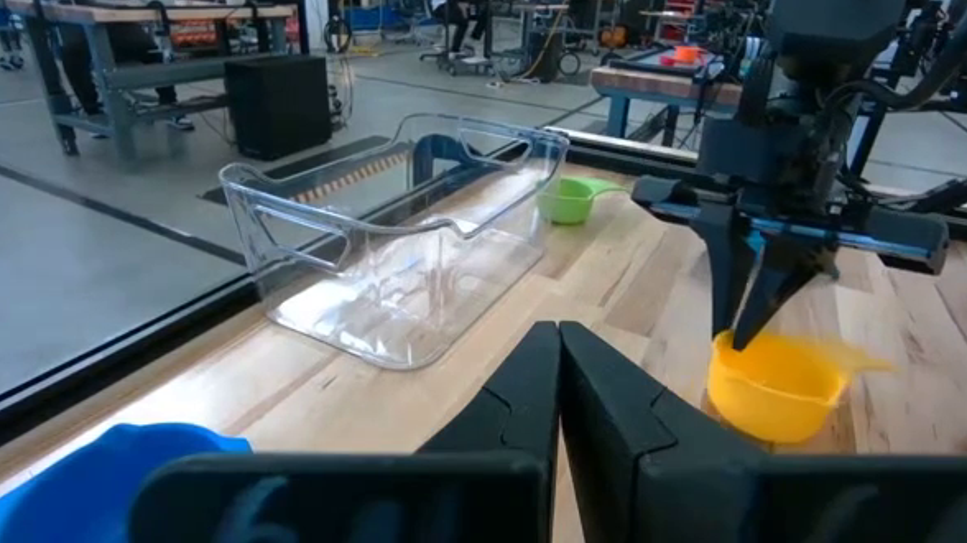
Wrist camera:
How far must I push the gripper forward so the fingertips line up with the basket @ <390, 239>, in centimetres?

19.5 cm

For alignment with the basket @ <390, 239>, would you move the gripper left or right?

Left

